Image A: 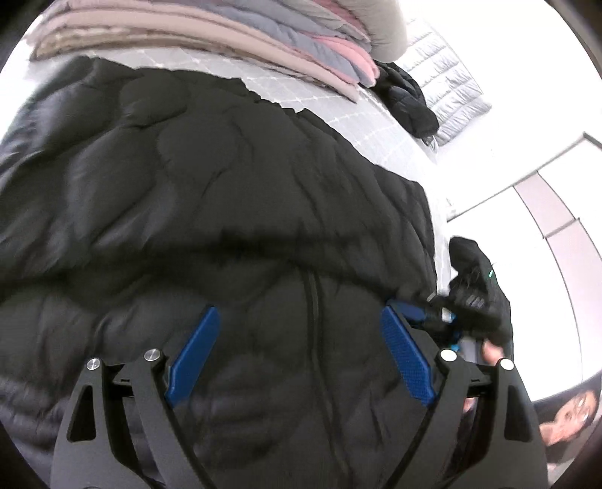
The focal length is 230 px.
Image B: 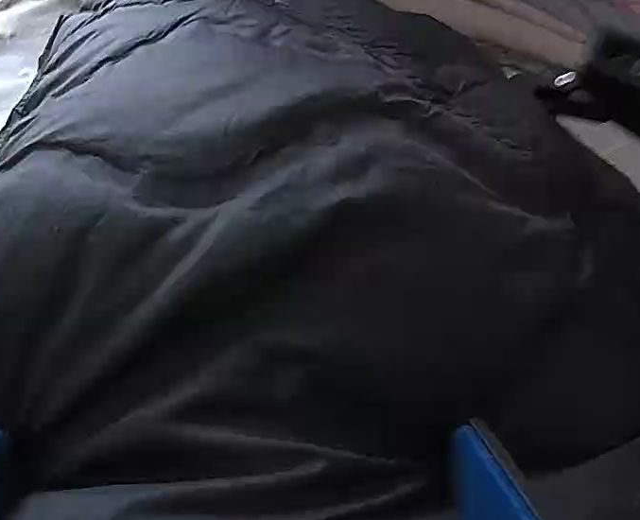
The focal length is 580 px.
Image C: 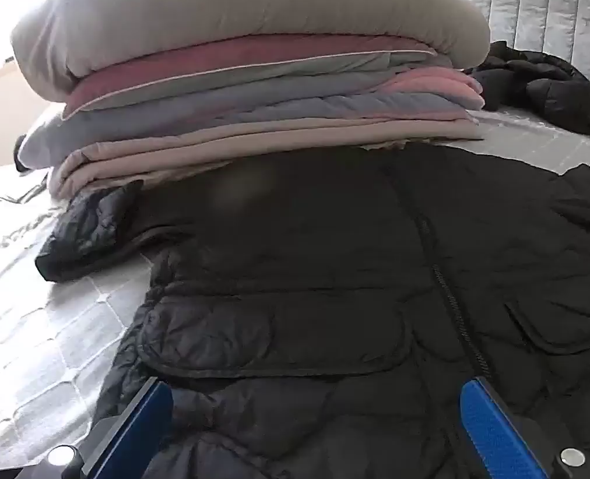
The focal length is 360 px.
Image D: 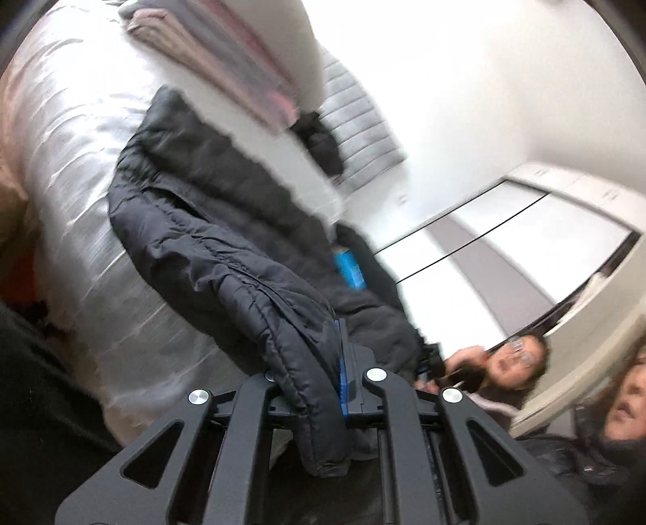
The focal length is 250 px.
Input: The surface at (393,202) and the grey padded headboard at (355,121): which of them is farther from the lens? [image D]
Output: the surface at (393,202)
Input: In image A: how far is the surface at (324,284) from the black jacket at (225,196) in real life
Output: 4.4 inches
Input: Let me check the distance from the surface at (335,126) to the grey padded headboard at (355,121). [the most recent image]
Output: 7.6 inches
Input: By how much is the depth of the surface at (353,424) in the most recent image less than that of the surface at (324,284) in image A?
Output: 5.4 inches
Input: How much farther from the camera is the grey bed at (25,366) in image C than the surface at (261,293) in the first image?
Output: 5.0 inches
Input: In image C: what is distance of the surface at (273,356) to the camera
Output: 10.7 inches
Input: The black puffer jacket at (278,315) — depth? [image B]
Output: 4.6 inches
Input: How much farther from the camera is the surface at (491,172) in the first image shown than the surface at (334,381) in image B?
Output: 51.6 inches
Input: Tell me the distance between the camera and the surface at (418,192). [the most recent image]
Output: 88.9 inches
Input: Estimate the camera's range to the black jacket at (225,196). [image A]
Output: 6.9 inches
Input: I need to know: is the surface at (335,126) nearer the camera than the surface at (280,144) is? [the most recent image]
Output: no
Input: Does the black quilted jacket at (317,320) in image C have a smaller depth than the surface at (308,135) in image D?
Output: yes
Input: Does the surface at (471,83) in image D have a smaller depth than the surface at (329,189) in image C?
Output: no
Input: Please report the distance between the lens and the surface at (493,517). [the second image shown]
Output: 3.9 inches
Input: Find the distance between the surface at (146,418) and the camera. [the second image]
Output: 4.2 inches
